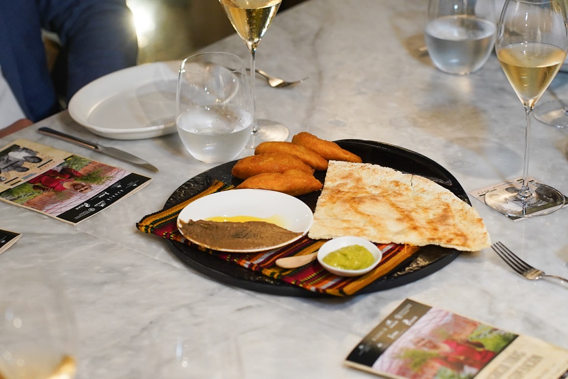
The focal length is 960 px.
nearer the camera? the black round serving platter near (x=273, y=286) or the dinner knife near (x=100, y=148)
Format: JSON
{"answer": "black round serving platter"}

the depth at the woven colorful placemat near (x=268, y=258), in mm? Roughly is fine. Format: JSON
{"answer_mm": 965}

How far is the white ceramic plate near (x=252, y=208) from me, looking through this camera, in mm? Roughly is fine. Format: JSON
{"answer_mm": 1040}

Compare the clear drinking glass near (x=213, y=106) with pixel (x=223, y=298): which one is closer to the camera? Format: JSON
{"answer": "pixel (x=223, y=298)"}

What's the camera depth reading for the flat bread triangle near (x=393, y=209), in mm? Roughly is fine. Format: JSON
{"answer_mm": 1020}

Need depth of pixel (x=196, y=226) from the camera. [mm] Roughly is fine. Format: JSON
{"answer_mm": 1000}

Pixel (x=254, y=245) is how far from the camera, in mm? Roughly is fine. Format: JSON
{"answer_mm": 967}

